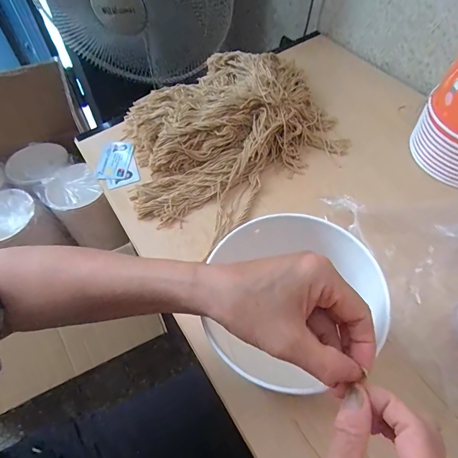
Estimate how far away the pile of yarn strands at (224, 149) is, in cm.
57.6
